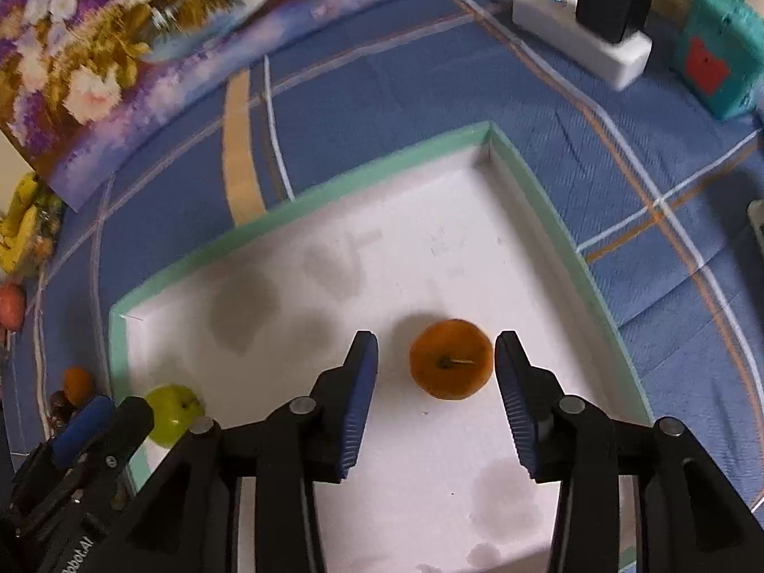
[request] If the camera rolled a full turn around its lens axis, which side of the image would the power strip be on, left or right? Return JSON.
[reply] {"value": "right"}
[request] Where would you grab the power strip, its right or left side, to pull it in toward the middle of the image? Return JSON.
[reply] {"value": "left"}
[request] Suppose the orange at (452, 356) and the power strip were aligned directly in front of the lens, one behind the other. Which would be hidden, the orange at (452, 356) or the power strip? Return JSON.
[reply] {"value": "the power strip"}
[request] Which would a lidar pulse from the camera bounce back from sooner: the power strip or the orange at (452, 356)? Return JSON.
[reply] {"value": "the orange"}
